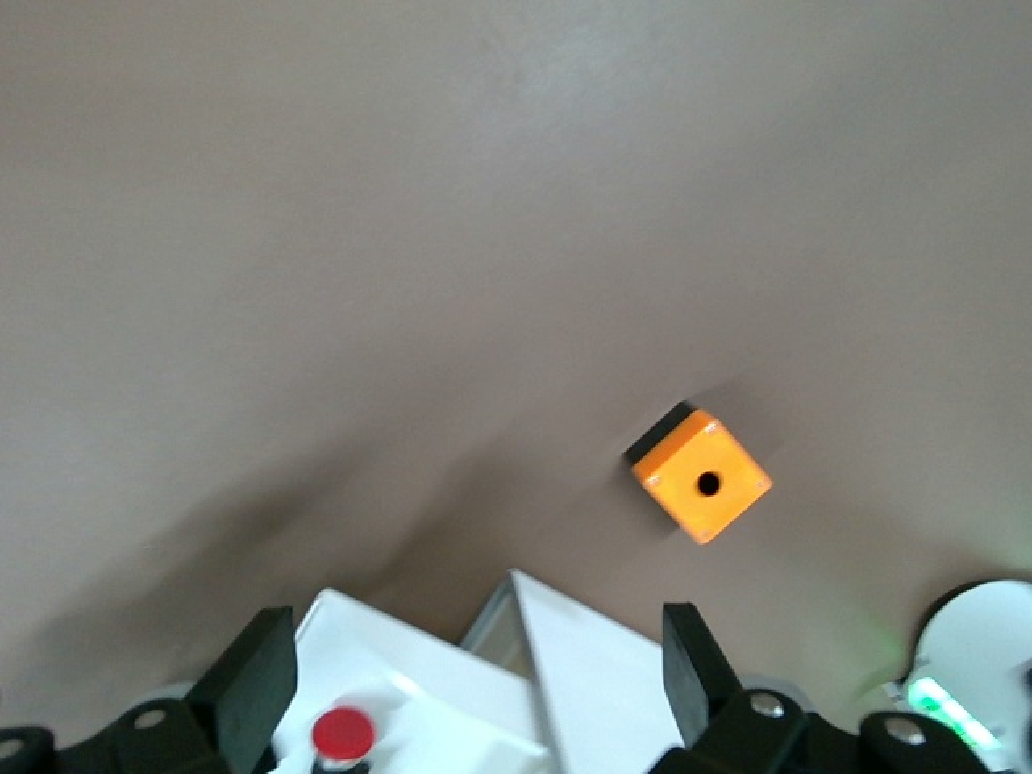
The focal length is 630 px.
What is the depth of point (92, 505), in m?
0.498
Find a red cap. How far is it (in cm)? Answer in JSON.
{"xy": [342, 734], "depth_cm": 40.4}
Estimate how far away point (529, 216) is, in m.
0.480
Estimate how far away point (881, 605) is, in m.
0.607
